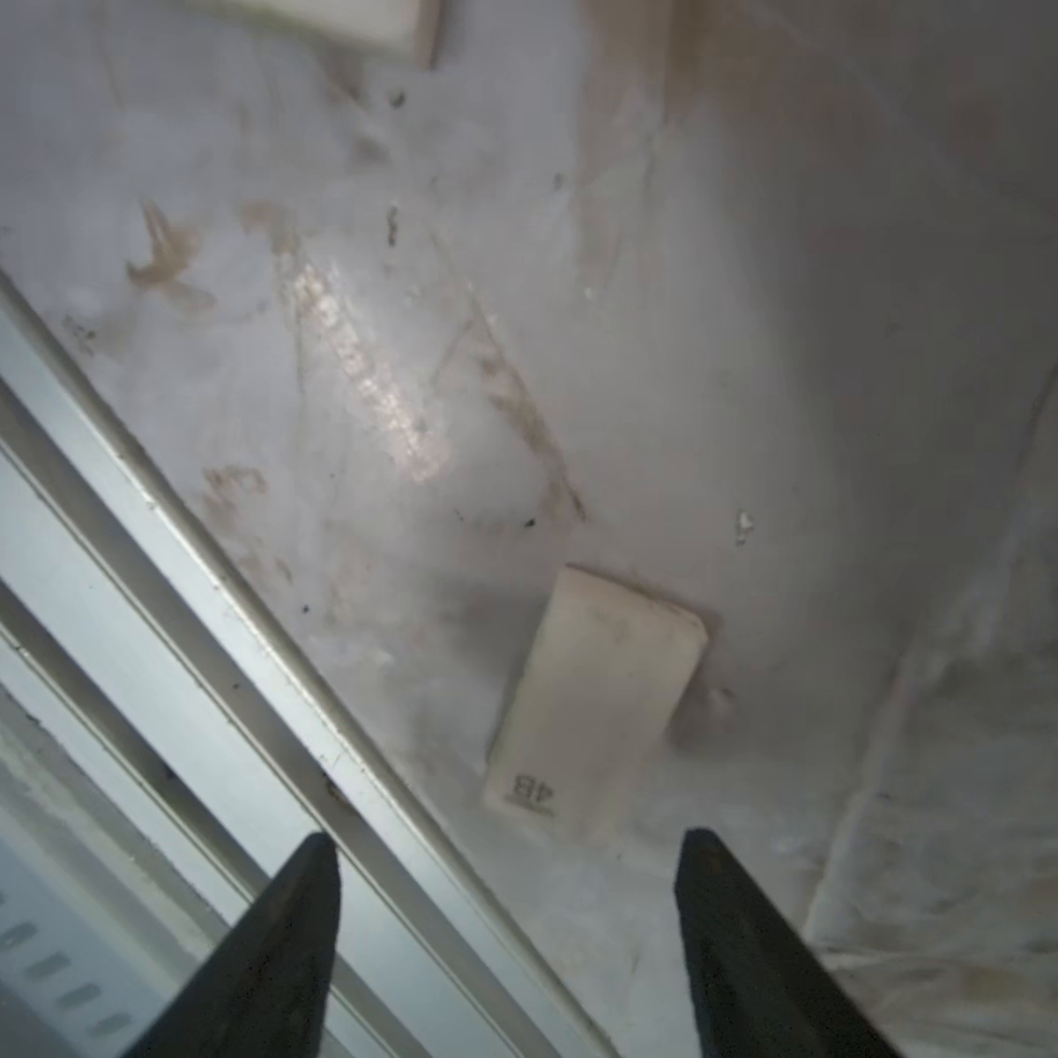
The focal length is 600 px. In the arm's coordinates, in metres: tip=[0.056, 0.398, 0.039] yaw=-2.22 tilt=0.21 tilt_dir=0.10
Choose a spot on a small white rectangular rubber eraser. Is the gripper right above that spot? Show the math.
Small white rectangular rubber eraser: at (598, 704)
Spot straight below the gripper: (524, 809)
Offset right in the image ≈ 0.012 m
Offset up in the image ≈ 0.022 m
Image right, in the arm's axes = (cos(yaw), sin(yaw)) = (cos(-2.22), sin(-2.22)) = (-0.605, -0.797)
Image up, in the arm's axes = (-sin(yaw), cos(yaw)) = (0.797, -0.605)
Move = offset right × image right + offset up × image up = 0.012 × (-0.605, -0.797) + 0.022 × (0.797, -0.605) = (0.010, -0.023) m
Target = tip + move = (0.056, 0.398) + (0.010, -0.023) = (0.066, 0.375) m
Length of the move = √(0.010² + (-0.023)²) = 0.025 m
Lined up (within 0.02 m)? 0.025 ≥ 0.02, so no
